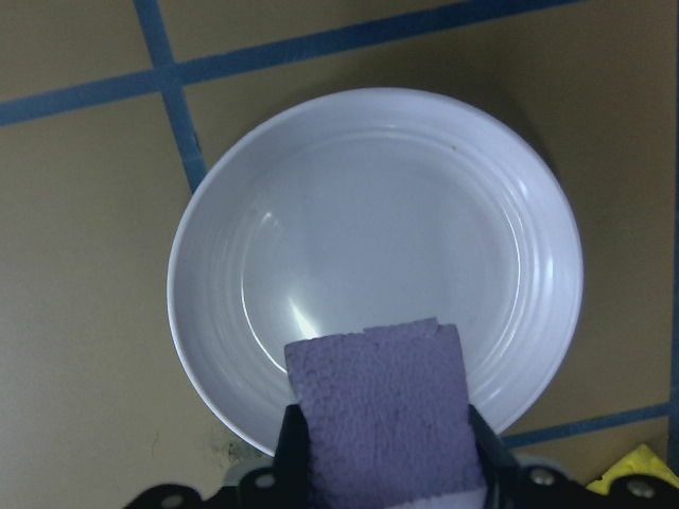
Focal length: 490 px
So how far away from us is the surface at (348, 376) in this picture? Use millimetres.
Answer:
143 mm.
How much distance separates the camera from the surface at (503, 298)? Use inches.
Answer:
10.1 in.
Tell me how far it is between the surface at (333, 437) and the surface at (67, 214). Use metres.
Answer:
0.180 m.
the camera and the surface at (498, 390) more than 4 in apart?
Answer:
Yes.
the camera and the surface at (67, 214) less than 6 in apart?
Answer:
No.
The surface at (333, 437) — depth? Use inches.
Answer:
5.1 in.
